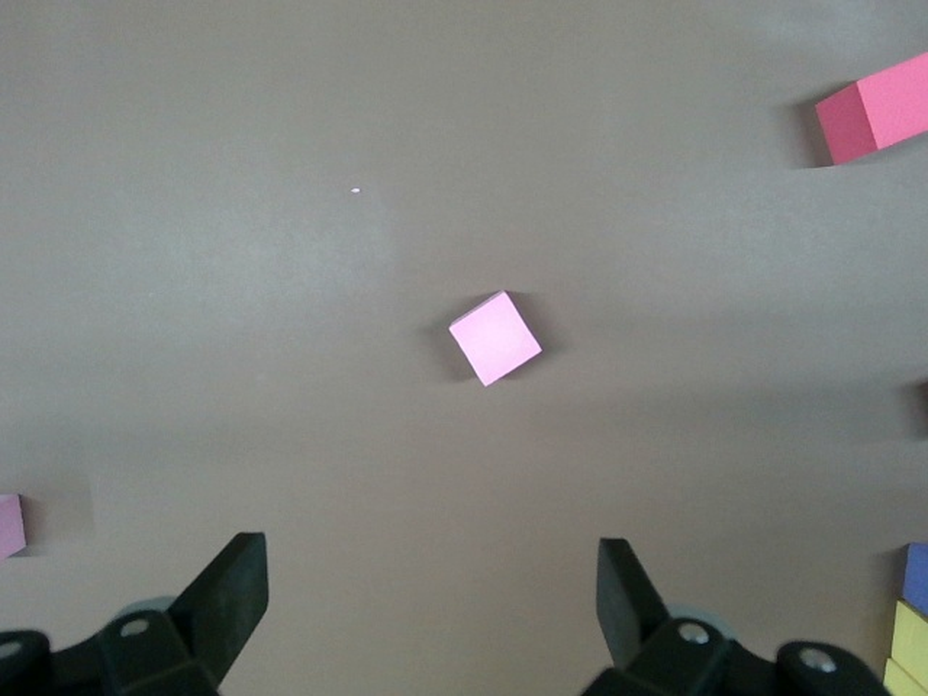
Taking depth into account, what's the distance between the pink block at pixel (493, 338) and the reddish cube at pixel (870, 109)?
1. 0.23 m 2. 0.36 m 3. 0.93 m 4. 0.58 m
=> 2
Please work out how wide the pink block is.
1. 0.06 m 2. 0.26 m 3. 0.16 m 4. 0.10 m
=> 1
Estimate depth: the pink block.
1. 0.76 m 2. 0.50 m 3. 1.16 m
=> 2
